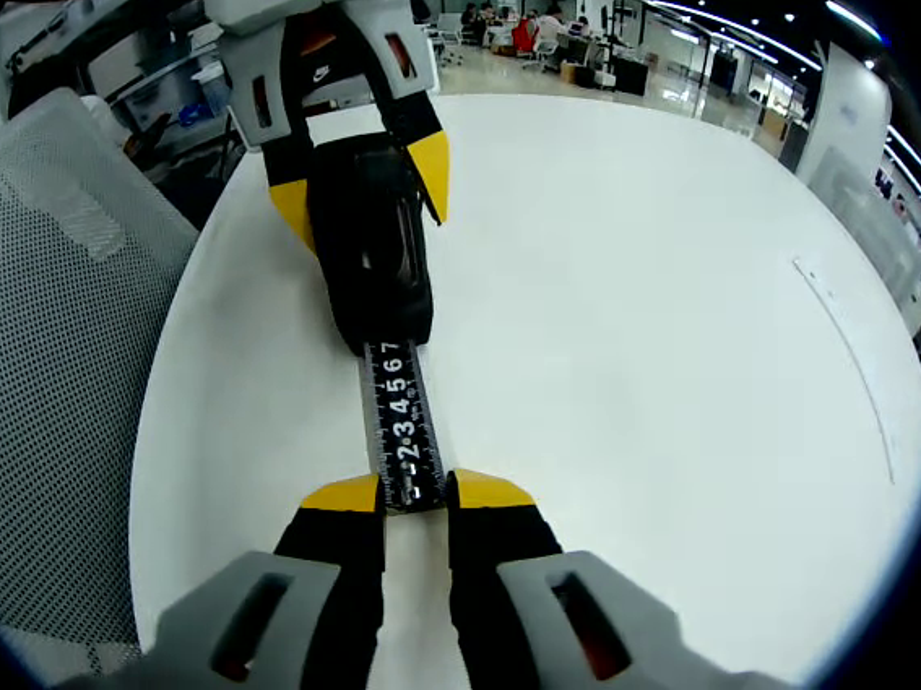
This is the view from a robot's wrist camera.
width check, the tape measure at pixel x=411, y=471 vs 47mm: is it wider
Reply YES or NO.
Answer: NO
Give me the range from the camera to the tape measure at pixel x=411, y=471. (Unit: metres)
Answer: 0.113
